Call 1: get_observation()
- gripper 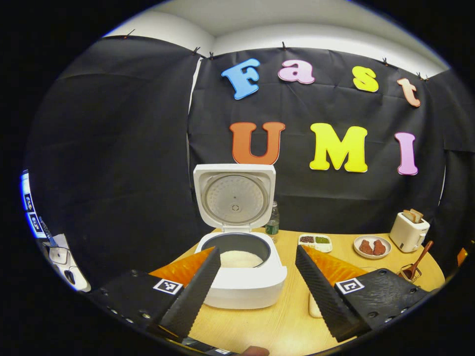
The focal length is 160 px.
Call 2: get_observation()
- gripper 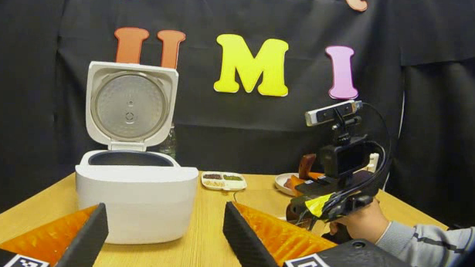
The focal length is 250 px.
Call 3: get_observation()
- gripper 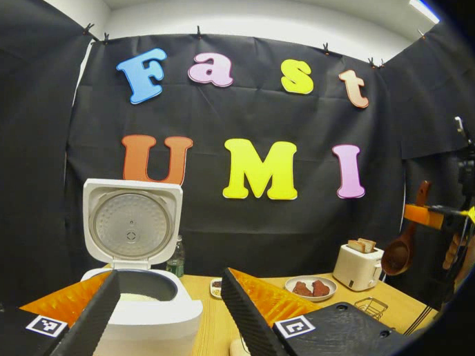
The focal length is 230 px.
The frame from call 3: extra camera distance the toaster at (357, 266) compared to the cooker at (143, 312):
367mm
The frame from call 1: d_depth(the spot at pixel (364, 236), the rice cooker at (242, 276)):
262mm
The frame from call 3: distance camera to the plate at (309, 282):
728mm
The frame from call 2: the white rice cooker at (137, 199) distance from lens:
379mm
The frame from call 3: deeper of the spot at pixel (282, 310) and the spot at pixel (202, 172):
the spot at pixel (202, 172)
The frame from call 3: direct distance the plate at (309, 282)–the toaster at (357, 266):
203mm
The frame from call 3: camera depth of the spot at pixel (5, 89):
407mm
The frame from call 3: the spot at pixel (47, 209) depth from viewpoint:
663mm
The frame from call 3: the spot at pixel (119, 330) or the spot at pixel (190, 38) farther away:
the spot at pixel (190, 38)
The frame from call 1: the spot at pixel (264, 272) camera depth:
282mm
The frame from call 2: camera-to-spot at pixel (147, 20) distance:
935mm
